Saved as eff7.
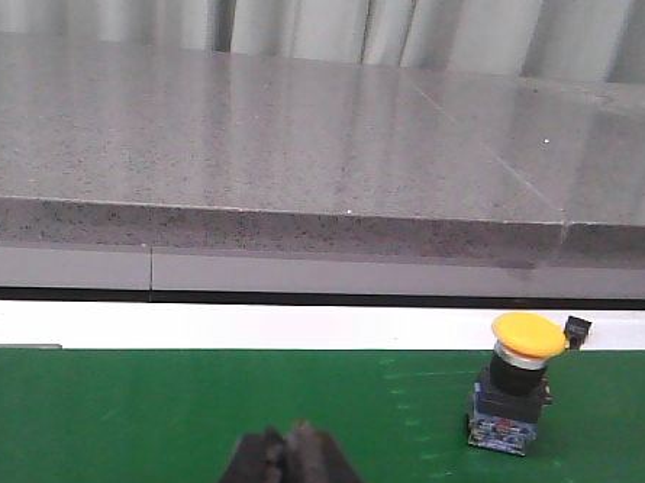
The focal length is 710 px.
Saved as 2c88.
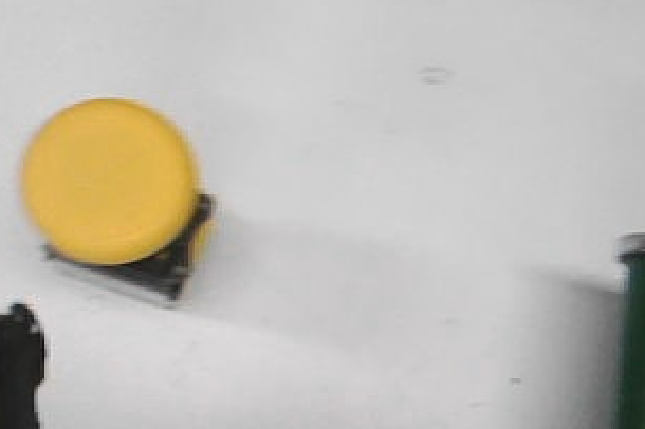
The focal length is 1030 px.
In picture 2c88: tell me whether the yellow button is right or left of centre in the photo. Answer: left
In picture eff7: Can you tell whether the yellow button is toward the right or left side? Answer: right
